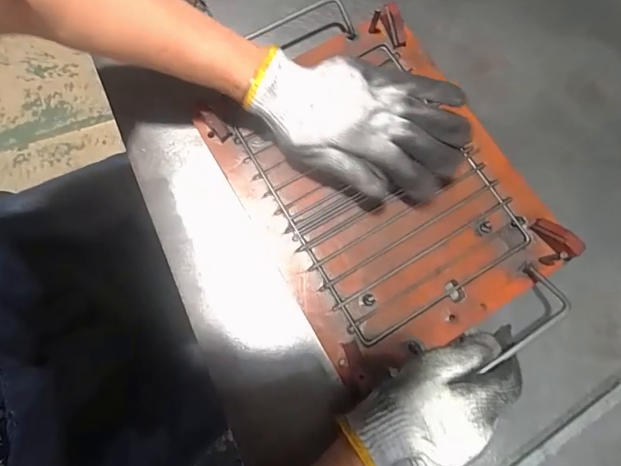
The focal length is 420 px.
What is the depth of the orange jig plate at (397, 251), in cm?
40.1
